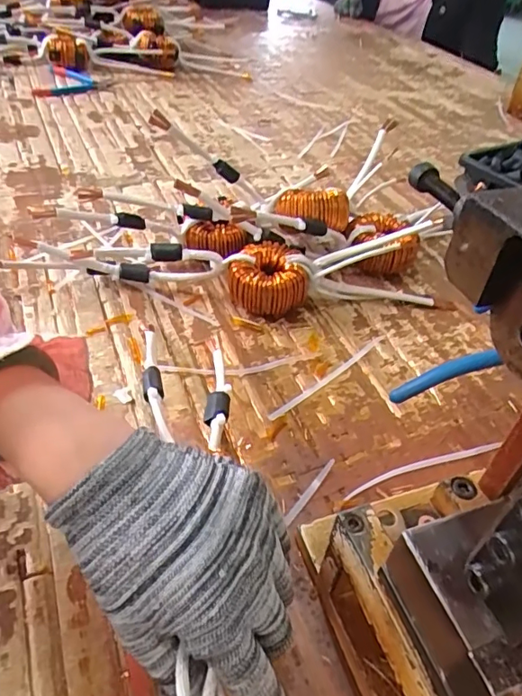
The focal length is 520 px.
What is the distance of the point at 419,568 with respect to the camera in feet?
0.72

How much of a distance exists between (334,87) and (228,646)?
100.5cm

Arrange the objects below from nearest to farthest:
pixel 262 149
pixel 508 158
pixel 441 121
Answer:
pixel 508 158
pixel 262 149
pixel 441 121

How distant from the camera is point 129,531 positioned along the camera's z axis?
213mm

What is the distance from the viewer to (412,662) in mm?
228

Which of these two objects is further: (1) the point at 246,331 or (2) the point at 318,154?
(2) the point at 318,154

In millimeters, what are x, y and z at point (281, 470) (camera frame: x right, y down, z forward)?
(15, 93, 391)

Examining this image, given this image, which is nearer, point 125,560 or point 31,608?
point 125,560

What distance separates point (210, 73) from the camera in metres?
0.99

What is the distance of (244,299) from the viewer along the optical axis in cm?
51.0

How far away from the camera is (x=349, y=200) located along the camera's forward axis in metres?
0.58

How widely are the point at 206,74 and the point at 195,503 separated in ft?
3.22

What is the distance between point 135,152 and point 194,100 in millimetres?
222

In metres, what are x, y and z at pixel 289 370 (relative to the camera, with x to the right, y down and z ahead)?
(0.026, 0.020, 0.466)

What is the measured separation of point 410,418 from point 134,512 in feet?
0.94

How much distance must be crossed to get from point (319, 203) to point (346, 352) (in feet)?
0.55

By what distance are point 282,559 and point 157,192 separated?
592 mm

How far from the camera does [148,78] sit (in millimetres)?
945

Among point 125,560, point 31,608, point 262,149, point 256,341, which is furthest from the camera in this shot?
point 262,149

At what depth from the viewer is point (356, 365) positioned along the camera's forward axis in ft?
1.57

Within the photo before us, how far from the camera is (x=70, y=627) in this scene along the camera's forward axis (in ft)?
0.99

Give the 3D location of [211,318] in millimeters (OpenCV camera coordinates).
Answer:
(-49, -29, 509)

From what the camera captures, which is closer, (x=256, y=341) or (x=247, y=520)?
(x=247, y=520)
